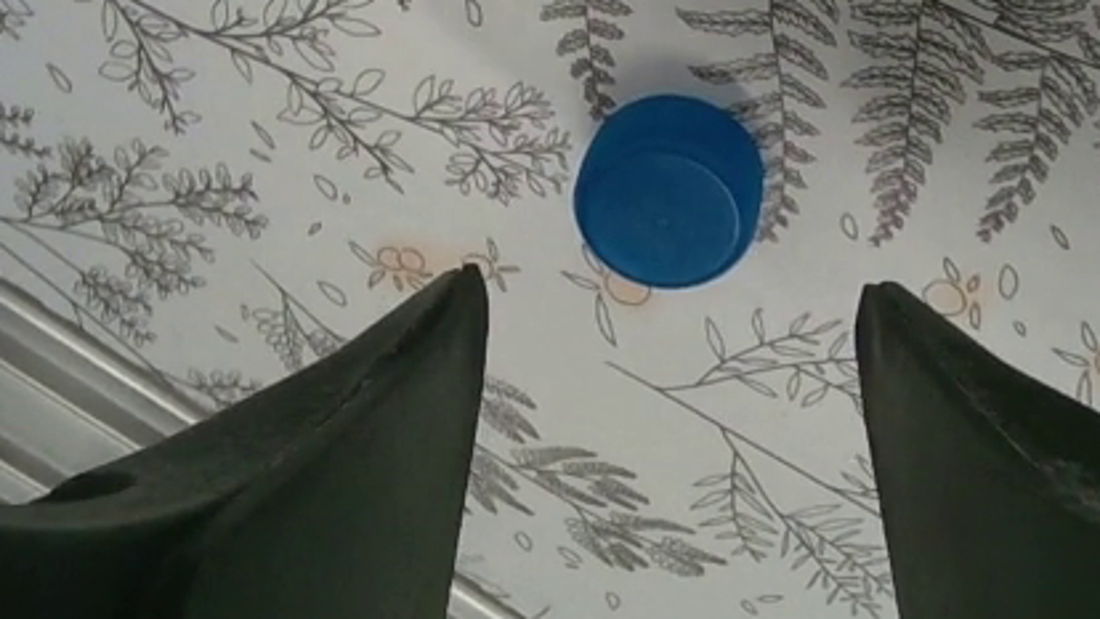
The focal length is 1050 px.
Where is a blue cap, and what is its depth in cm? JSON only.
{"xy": [668, 192], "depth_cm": 16.2}
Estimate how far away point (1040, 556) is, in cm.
7.3
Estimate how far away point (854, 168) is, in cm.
17.4
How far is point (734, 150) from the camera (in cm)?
16.8
